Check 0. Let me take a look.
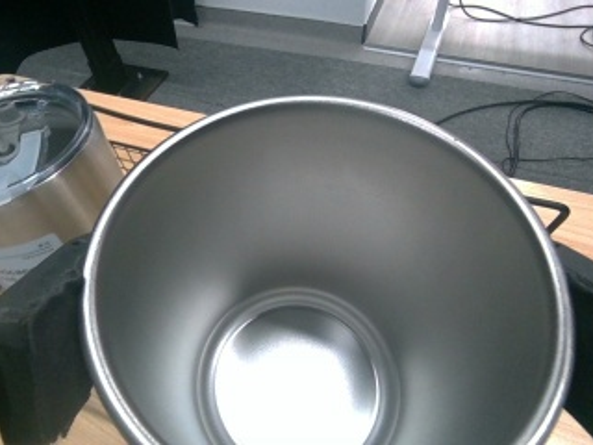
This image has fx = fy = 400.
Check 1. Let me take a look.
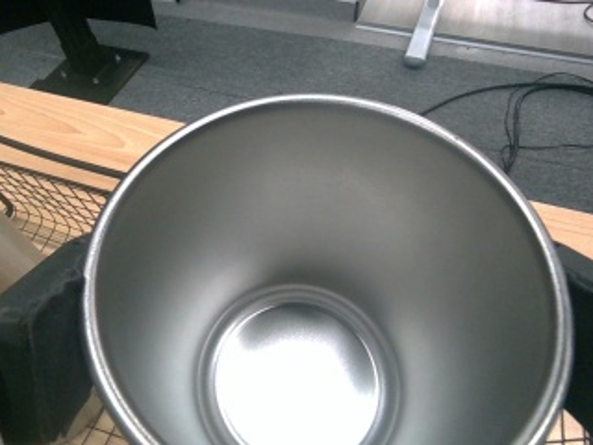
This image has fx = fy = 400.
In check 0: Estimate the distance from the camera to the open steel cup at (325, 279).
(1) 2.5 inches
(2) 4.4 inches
2
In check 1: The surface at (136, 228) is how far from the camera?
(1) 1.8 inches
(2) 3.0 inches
2
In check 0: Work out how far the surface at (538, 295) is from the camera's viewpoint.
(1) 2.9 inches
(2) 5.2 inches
1
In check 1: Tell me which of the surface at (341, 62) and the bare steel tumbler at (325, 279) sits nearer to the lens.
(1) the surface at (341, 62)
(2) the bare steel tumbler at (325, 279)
2
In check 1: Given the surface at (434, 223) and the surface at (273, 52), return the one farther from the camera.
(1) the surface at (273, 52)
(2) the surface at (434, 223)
1
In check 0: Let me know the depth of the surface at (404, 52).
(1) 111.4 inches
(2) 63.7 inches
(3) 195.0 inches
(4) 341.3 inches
2
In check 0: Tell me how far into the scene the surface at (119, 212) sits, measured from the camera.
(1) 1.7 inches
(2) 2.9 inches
2
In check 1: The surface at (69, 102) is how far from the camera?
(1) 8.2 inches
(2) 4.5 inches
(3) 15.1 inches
3
